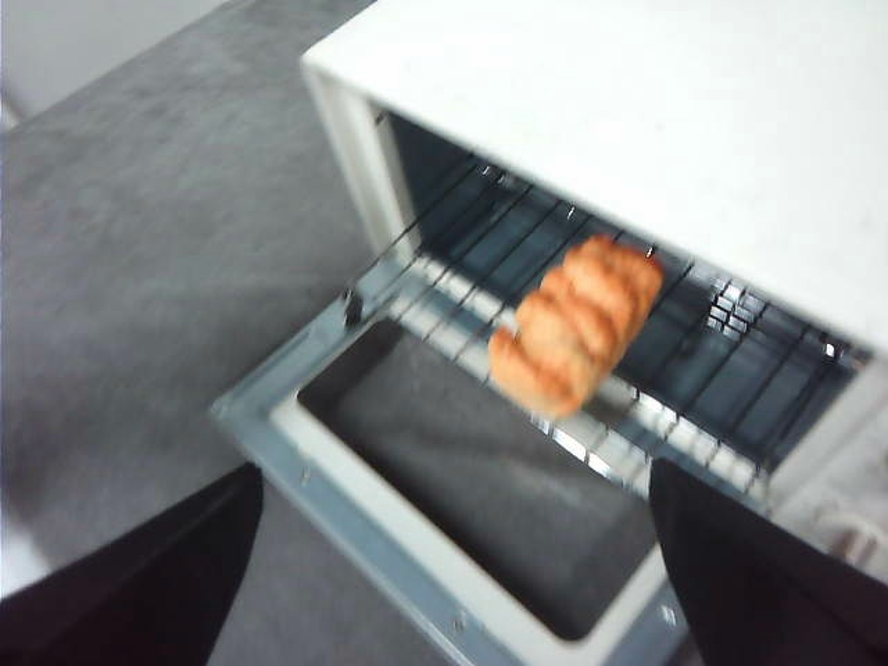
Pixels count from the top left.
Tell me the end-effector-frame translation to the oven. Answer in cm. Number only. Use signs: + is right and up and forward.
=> 2.5, -17.5, 21.1
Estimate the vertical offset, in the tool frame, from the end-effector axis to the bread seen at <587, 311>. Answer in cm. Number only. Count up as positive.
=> -3.1
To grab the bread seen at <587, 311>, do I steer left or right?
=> right
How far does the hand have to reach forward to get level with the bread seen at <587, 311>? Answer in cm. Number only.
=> 18.8
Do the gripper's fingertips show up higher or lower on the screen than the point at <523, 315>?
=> lower
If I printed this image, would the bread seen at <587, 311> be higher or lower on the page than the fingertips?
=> higher
